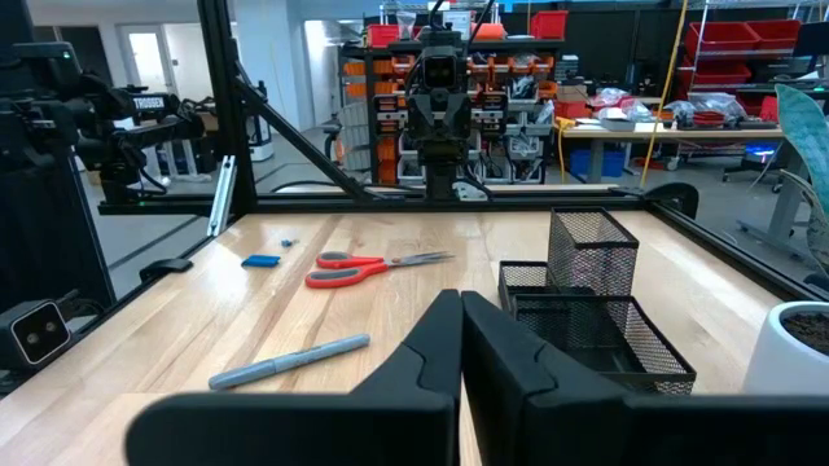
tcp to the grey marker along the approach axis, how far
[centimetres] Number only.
19.1
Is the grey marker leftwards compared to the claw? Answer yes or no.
yes
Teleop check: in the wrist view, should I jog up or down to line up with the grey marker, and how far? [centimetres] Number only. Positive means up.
-17.1
